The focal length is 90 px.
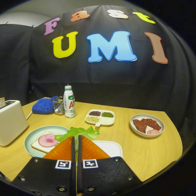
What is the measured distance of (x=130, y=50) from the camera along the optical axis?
1.605 ft

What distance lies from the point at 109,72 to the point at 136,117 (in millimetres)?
373

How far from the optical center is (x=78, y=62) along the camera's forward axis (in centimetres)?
64.8

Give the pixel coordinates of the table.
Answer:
[145,152]

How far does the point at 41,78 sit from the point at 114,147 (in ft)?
3.27

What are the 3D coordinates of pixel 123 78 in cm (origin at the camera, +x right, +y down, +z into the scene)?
(17.4, -14.7, 57.2)

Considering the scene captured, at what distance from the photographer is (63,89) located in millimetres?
763

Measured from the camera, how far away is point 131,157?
8.37 inches

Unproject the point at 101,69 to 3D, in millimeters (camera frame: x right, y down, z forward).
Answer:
(32, -229, 599)

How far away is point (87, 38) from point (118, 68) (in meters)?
0.37

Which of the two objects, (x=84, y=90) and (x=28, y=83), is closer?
(x=84, y=90)

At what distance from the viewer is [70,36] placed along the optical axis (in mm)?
591

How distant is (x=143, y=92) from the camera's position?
0.56m

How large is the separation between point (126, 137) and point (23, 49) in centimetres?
141.2

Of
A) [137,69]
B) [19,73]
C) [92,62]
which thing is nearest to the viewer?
[137,69]

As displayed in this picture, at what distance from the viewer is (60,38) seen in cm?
62.6

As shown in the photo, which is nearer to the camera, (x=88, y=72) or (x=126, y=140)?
(x=126, y=140)

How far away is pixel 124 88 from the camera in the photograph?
591 mm
